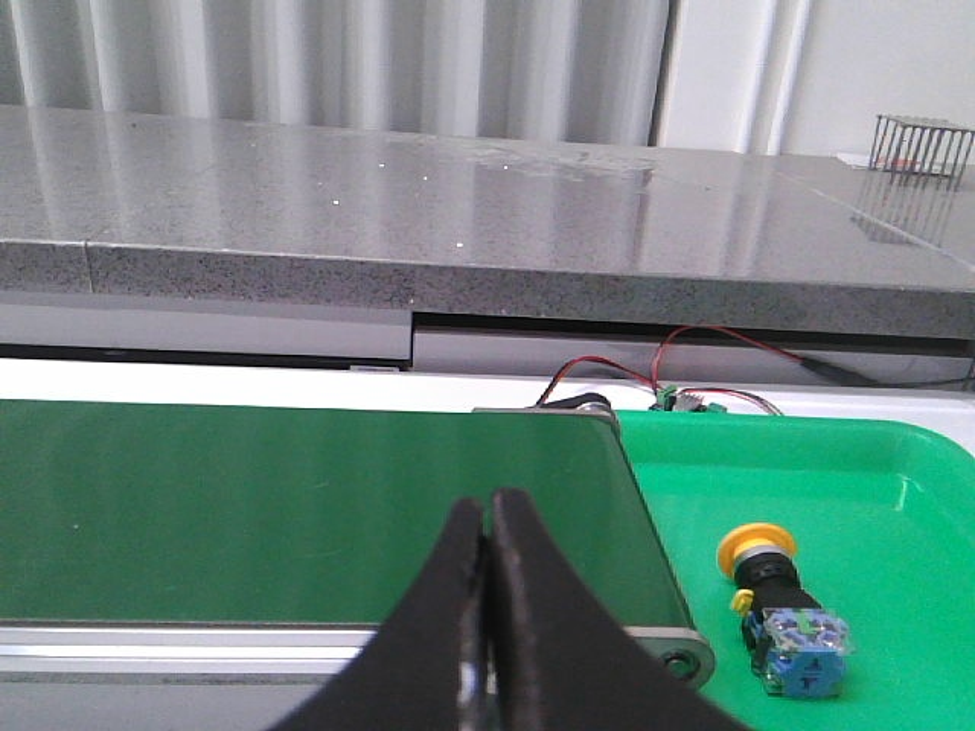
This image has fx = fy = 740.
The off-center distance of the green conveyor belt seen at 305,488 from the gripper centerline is 76 mm left.
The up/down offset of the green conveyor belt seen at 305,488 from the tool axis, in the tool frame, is 92 mm down.
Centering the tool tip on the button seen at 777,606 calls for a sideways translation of 121 mm right.
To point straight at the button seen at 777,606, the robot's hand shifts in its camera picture down.
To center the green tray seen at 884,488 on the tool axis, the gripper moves 231 mm right and 158 mm down.
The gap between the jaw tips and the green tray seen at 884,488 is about 395 mm.
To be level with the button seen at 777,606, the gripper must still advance 157 mm.
